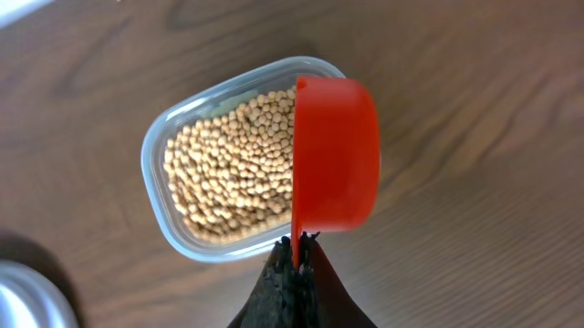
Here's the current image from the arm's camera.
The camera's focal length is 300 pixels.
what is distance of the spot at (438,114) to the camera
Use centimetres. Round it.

27 centimetres

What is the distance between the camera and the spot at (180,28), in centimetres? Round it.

30 centimetres

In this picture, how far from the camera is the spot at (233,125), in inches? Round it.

9 inches

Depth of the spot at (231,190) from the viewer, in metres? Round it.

0.23 metres

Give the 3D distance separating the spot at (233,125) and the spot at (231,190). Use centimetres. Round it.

5 centimetres

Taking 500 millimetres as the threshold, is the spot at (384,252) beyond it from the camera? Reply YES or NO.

NO

